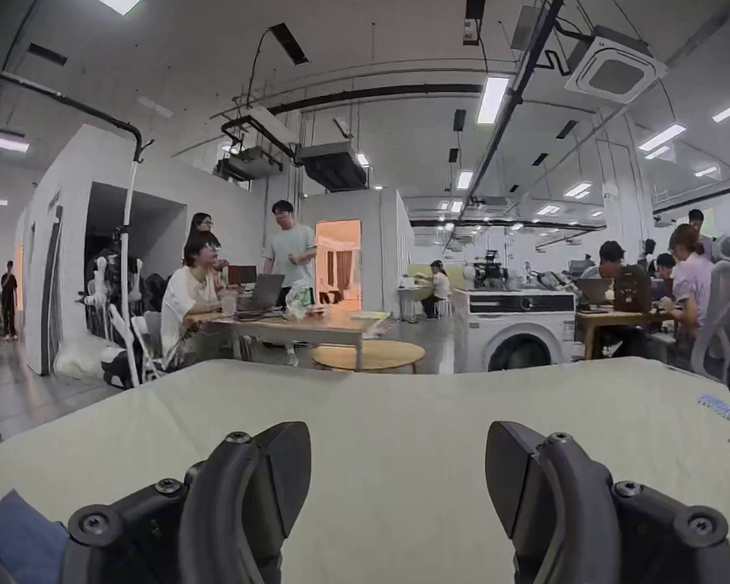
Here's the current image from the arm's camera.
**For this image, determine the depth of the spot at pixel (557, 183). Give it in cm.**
I'd say 666 cm.

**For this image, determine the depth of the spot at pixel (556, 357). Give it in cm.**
I'd say 117 cm.

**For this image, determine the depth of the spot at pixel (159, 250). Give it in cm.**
I'd say 429 cm.

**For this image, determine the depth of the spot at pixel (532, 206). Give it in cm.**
I'd say 711 cm.

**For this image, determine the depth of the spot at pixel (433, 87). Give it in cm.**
I'd say 317 cm.

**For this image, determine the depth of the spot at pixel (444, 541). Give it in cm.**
I'd say 25 cm.

